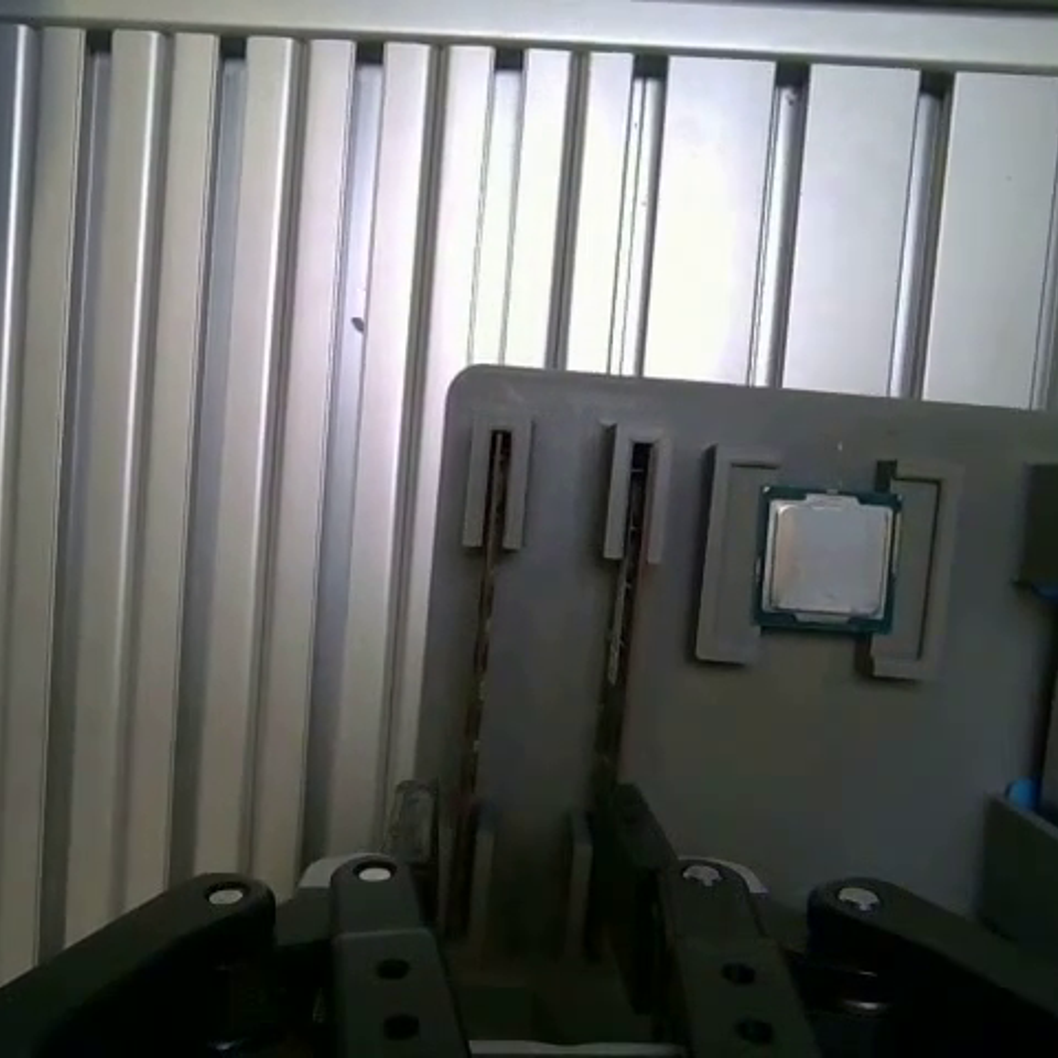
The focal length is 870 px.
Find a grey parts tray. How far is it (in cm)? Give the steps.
Position in the image: (810, 759)
Edges: (428, 650), (1045, 701)
Apparent span = sqrt((1045 - 428)**2 + (701 - 650)**2) = 619 px
True span ~ 17.1 cm
Depth = focal length * true span / apparent span = 870 * 17.1 / 619 = 24.0 cm
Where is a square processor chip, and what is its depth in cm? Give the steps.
Position in the image: (829, 541)
Edges: (821, 629), (830, 492)
Apparent span = sqrt((830 - 821)**2 + (629 - 492)**2) = 137 px
True span ~ 3.6 cm
Depth = focal length * true span / apparent span = 870 * 3.6 / 137 = 22.9 cm
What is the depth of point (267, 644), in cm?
25.5
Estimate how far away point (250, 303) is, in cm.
25.0
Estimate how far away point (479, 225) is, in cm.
24.6
